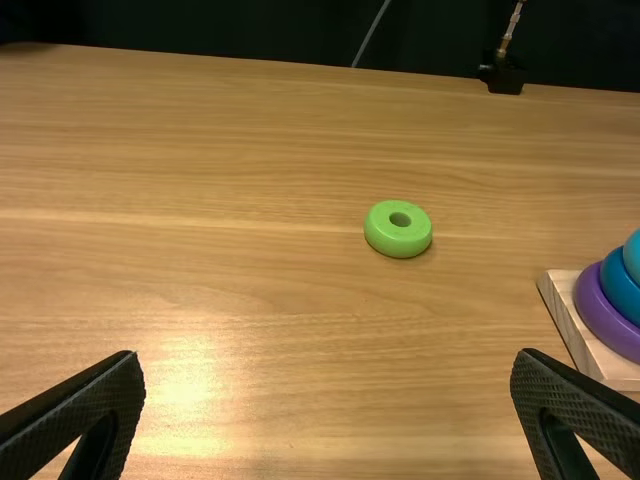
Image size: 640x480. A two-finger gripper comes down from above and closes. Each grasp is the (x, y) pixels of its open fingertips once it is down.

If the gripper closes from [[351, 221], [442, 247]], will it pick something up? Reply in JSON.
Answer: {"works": true}

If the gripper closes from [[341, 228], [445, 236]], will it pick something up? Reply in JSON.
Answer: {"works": true}

